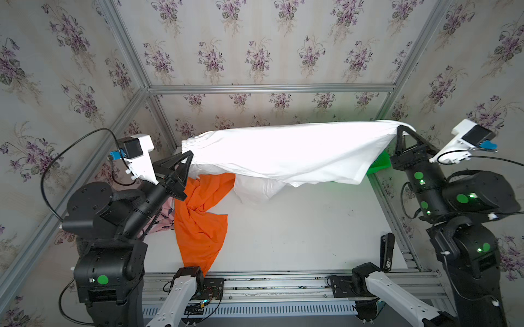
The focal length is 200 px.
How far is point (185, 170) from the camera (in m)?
0.44
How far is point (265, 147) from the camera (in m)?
0.46
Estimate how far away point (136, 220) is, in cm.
35.0
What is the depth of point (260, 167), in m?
0.58
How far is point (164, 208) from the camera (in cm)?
90.2
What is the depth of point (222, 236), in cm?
87.6
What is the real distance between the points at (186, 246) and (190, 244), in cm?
1.5
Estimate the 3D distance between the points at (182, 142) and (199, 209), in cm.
55.8
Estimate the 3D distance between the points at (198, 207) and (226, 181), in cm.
19.0
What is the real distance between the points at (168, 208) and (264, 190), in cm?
47.6
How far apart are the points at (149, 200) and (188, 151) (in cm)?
13.1
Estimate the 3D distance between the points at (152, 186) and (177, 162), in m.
0.07
